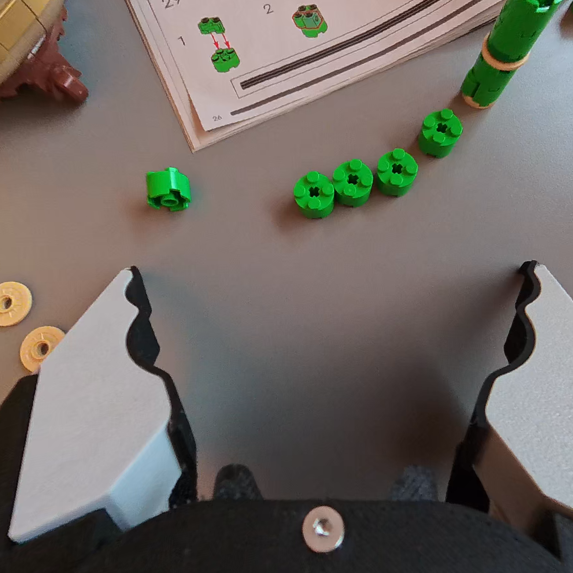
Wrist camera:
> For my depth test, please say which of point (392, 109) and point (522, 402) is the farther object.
point (392, 109)
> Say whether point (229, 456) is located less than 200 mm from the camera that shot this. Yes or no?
yes
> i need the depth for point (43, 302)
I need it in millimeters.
about 157 mm
